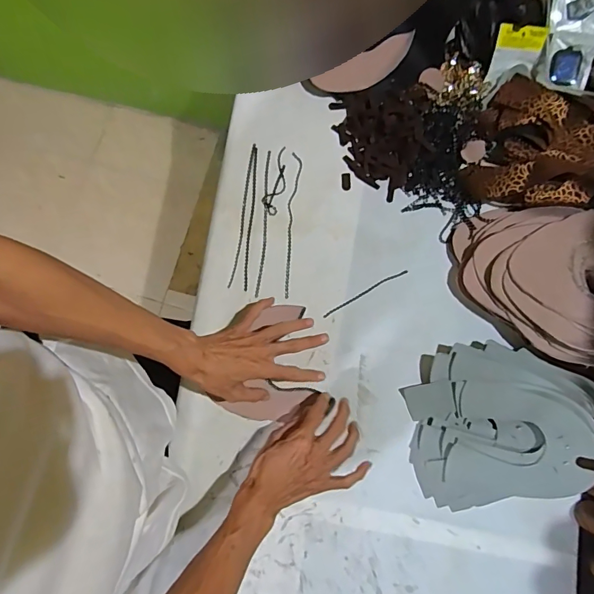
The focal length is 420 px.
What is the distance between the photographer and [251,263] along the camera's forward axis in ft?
2.088

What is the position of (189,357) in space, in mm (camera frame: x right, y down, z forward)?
(-127, 71, 490)

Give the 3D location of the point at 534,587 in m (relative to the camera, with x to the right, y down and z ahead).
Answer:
(0.316, 0.388, 0.569)

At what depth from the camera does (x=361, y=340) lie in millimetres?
623

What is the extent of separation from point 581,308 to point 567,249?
0.083m

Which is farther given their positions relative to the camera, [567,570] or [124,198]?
[124,198]

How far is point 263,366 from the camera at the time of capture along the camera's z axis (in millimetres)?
533

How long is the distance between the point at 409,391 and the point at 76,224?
136.5 centimetres

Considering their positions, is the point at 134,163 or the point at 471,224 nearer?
the point at 471,224

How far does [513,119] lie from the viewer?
2.045 ft

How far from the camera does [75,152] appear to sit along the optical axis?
5.045 ft

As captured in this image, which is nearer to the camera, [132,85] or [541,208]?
[541,208]

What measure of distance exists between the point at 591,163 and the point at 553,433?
1.207 ft

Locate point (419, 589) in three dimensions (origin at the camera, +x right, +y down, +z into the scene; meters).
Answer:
(0.165, 0.393, 0.569)

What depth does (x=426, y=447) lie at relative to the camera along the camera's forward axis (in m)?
0.578

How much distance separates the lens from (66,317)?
0.371 meters

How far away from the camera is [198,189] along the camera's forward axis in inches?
58.57

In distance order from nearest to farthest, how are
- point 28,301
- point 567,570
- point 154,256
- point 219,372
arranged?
point 28,301
point 219,372
point 567,570
point 154,256

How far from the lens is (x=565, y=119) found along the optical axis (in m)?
0.606

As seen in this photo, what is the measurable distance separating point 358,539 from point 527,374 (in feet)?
1.047

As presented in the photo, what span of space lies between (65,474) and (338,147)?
1.883ft

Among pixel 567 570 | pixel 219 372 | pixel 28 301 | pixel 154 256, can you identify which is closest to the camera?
pixel 28 301

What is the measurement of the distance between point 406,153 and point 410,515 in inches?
20.73
